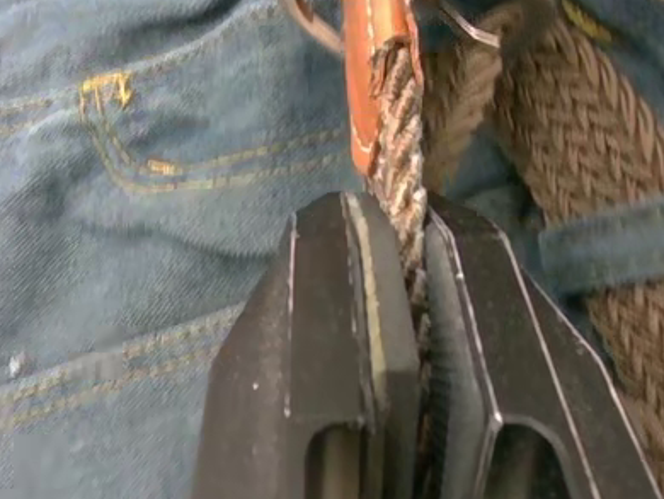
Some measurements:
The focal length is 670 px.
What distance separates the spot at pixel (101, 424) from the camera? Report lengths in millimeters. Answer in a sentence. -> In camera coordinates, the spot at pixel (101, 424) has a depth of 144 mm.
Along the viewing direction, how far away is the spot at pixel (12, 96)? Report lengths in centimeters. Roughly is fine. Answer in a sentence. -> Along the camera's viewing axis, the spot at pixel (12, 96) is 17 cm out.
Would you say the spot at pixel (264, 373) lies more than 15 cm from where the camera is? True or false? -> False.
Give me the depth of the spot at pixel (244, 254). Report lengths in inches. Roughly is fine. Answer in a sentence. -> The distance between the lens and the spot at pixel (244, 254) is 6 in.
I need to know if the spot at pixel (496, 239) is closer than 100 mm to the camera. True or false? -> True.
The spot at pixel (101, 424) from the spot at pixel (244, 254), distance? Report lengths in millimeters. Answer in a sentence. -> The distance from the spot at pixel (101, 424) to the spot at pixel (244, 254) is 46 mm.
